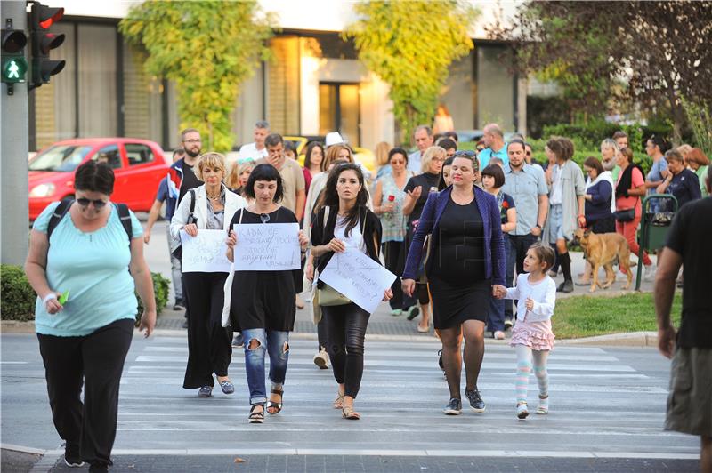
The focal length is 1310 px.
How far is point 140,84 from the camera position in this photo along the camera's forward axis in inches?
1506

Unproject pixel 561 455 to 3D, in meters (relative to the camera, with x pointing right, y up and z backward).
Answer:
(1.23, -1.32, -7.87)

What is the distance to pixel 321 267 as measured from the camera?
9.46 m

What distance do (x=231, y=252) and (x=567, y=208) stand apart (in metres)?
8.20

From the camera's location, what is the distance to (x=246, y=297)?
29.7 ft

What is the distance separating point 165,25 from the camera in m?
34.9

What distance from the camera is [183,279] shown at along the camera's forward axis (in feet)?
33.2

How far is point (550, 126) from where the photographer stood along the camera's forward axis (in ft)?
134

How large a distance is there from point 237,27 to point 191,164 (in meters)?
22.9

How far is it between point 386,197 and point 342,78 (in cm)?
2796

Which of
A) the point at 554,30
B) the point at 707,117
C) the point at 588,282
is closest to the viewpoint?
the point at 588,282

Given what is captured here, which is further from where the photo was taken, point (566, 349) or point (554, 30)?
point (554, 30)

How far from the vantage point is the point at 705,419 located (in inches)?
241

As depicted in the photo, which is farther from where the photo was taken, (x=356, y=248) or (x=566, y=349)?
(x=566, y=349)

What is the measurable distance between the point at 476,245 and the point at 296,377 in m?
2.54

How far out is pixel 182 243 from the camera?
10.2 metres

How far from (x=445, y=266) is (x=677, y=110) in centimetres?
2189

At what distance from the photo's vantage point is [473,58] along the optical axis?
44750mm

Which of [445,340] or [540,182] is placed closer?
[445,340]

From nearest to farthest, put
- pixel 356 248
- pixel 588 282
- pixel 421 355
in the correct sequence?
pixel 356 248 < pixel 421 355 < pixel 588 282

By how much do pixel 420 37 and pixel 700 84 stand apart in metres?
12.1

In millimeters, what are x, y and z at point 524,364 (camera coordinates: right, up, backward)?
(1224, -933, -9516)

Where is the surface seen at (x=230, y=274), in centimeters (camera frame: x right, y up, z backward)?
(-90, -27, -939)
